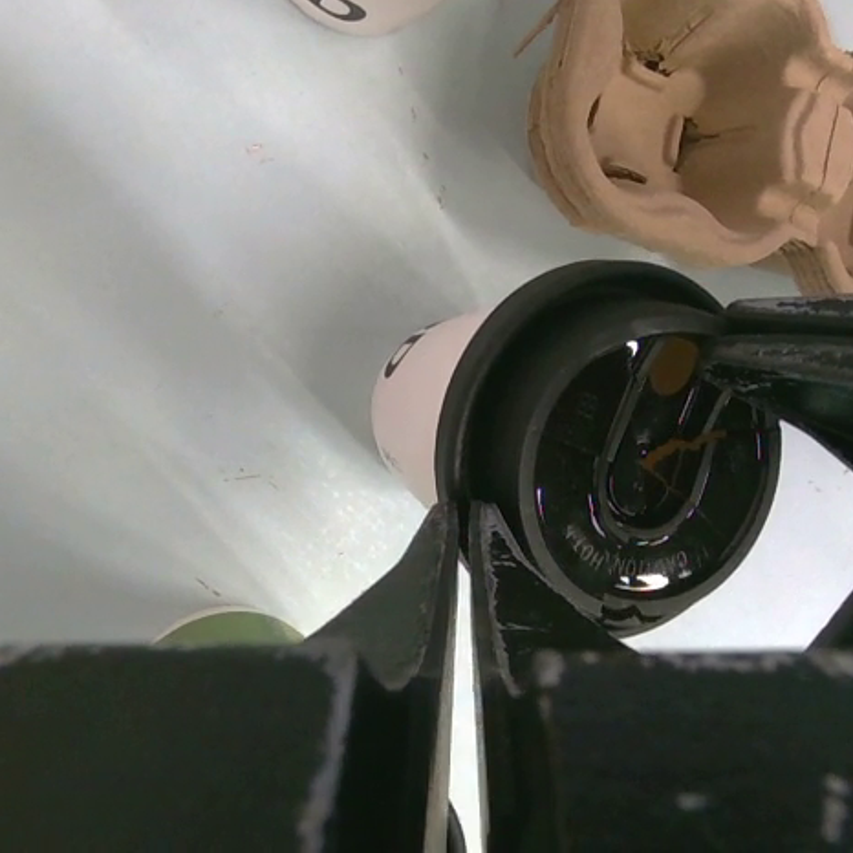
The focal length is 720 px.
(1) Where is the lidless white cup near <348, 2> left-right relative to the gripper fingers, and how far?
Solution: 3.4 centimeters left.
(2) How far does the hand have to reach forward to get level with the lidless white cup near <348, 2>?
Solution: Around 14.7 centimeters forward.
